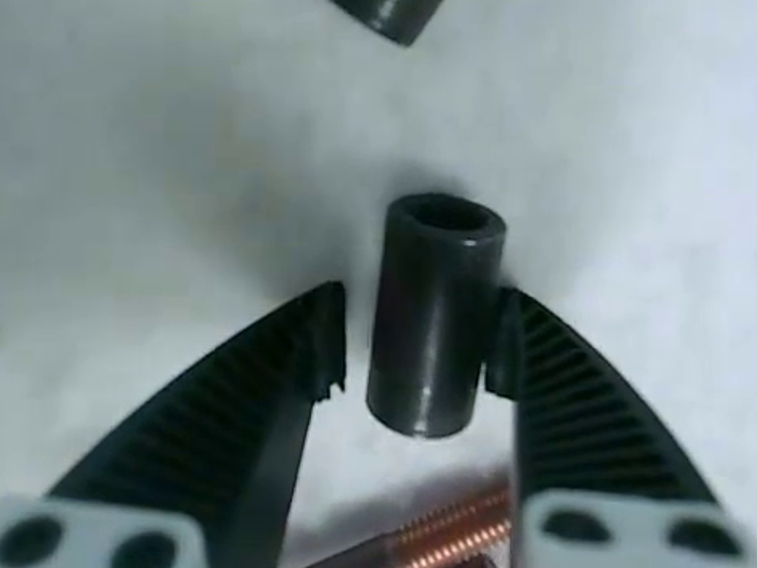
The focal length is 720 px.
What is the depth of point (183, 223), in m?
0.116
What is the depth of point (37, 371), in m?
0.124
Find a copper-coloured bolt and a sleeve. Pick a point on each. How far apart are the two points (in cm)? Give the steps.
Copper-coloured bolt: pixel (408, 544), depth ≈ 13.8 cm
Sleeve: pixel (438, 316), depth ≈ 11.0 cm
Offset in the image plane ≈ 4.8 cm
Depth offset = 13.8 - 11.0 = 2.8 cm
Total distance = √(offset in the image plane² + depth offset²) = √(4.8² + 2.8²) = 5.6 cm
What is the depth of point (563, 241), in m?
0.123
